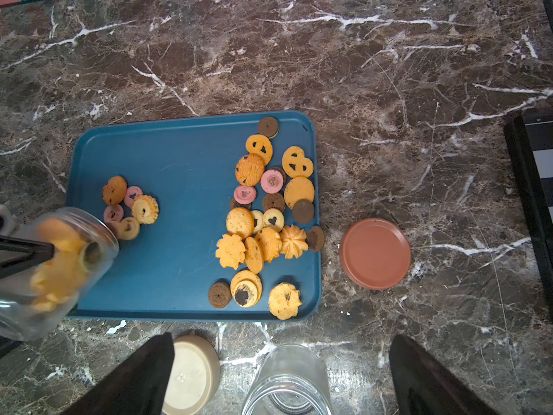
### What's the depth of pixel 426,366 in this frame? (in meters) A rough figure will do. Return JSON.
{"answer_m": 0.07}

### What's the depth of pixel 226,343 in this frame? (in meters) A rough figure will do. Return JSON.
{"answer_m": 0.30}

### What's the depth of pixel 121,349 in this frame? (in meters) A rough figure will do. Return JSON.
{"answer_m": 0.32}

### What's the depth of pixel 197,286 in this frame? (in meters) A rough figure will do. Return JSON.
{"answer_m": 0.32}

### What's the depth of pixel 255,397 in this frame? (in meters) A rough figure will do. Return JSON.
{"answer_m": 0.19}

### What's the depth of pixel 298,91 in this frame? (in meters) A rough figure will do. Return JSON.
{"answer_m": 0.36}

